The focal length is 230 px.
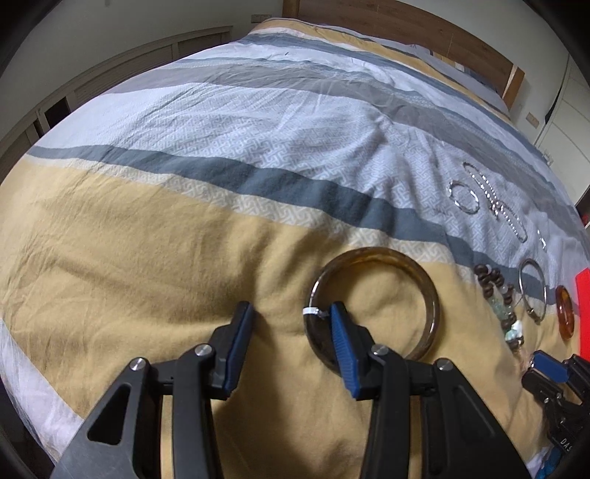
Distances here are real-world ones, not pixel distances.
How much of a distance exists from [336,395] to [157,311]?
0.308 ft

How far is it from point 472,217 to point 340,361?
17.9 centimetres

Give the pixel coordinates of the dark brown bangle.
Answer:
(372, 308)

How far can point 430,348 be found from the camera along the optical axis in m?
0.10

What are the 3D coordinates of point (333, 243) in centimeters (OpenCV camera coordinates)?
(2.3, -0.3, 12.5)

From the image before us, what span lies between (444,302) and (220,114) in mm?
251

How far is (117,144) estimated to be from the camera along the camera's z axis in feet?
0.53

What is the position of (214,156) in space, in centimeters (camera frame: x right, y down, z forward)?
(-5.9, -6.9, 15.4)

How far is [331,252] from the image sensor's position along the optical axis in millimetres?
122

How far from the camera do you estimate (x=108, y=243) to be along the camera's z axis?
111 millimetres

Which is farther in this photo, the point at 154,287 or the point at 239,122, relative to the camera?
the point at 239,122

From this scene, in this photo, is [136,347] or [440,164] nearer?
[136,347]

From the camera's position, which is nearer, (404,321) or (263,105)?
(404,321)

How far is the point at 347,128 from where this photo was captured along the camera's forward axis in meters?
0.20

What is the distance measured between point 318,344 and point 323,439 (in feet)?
0.15

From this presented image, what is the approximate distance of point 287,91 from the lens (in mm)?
243

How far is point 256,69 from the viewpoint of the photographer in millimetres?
317

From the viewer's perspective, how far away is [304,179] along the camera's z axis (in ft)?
0.48
